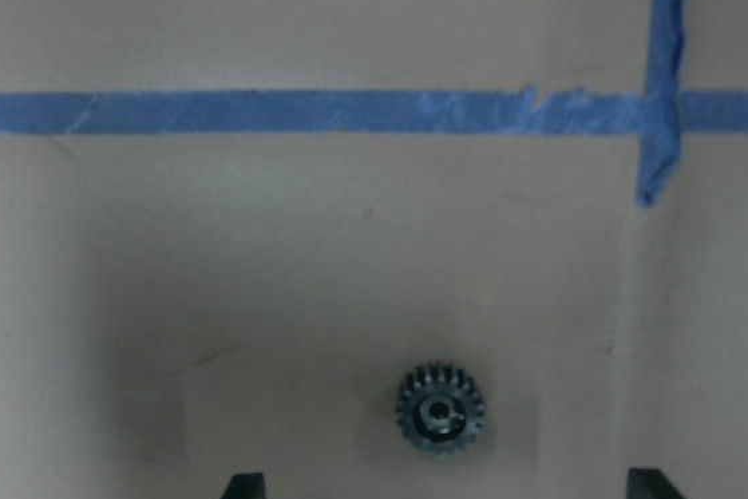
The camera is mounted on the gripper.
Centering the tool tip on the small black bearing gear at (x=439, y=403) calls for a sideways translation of 0.001m to the left.
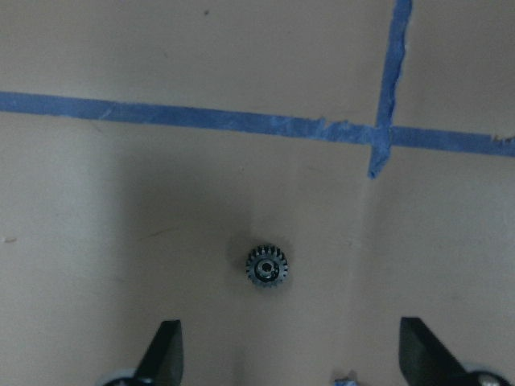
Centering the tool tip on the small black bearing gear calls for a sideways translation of 0.008m to the left.
